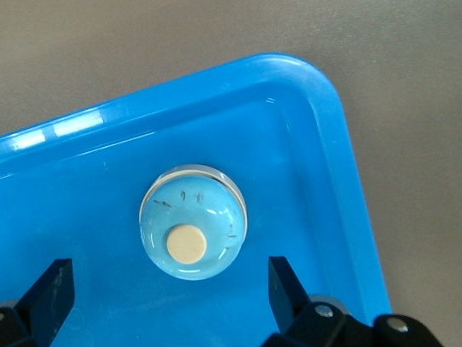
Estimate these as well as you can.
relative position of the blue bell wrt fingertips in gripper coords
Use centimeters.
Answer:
Right: 1.2 centimeters, up: 1.9 centimeters, forward: 0.6 centimeters
